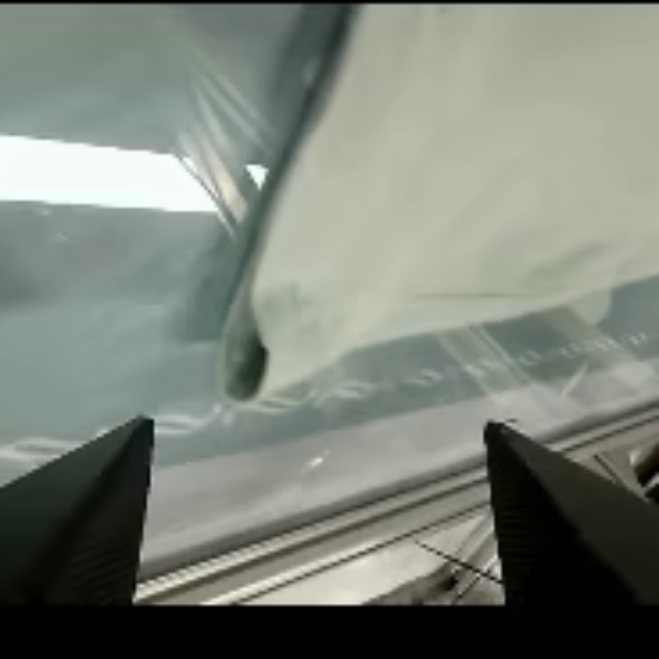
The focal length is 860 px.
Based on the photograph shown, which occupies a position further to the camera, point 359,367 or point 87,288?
point 359,367

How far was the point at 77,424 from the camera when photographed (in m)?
0.207

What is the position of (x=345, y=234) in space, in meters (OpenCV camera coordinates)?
(0.004, -0.024, 0.216)

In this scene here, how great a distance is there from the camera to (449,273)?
0.864 ft

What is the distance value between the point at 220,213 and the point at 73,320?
0.038m

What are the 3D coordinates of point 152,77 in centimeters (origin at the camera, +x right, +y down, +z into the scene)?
(-3.1, -4.4, 14.9)

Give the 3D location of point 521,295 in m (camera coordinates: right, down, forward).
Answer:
(0.068, -0.012, 0.306)

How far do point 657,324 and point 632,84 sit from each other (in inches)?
8.37

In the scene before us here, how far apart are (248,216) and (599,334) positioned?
24.6cm

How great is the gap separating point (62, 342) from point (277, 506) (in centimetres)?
14.8

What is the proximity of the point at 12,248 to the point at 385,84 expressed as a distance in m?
0.084

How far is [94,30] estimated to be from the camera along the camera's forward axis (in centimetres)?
13.6

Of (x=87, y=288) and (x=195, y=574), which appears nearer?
(x=87, y=288)

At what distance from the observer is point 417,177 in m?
0.215

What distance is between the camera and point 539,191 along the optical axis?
0.260m

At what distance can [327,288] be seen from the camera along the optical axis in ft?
0.753

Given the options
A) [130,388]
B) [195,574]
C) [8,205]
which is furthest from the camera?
[195,574]

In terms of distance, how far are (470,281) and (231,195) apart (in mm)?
116

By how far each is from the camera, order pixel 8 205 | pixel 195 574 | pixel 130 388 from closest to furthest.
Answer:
pixel 8 205 → pixel 130 388 → pixel 195 574

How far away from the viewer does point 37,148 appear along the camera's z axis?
0.479 feet

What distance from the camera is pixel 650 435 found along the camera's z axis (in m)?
0.554

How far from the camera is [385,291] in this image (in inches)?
9.78
